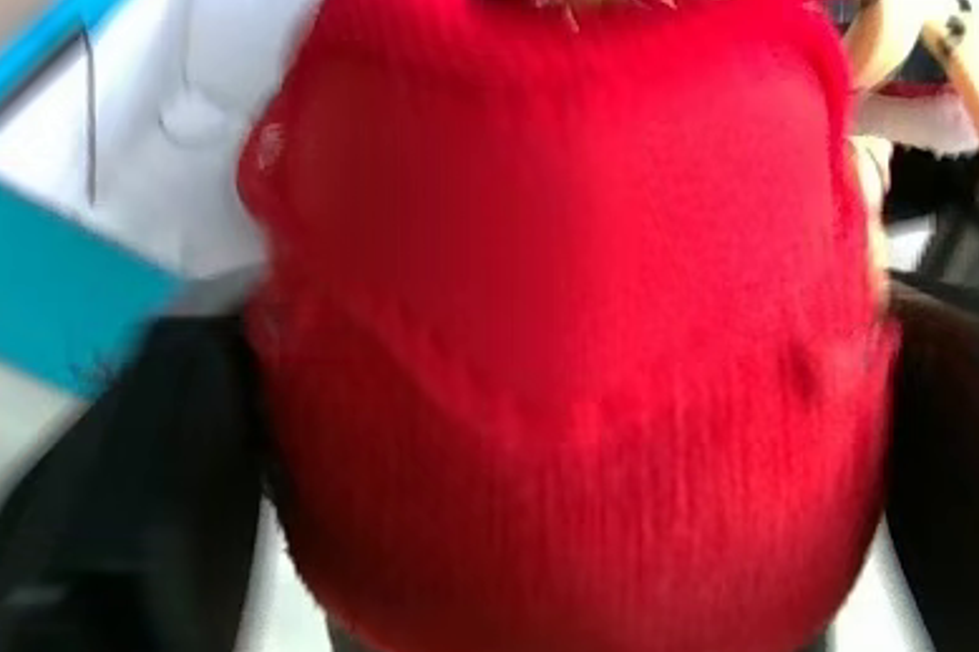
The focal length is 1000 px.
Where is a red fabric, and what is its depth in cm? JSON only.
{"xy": [570, 346], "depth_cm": 6.9}
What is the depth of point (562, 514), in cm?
7.0
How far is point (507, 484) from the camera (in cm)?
7.0
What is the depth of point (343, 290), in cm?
7.6
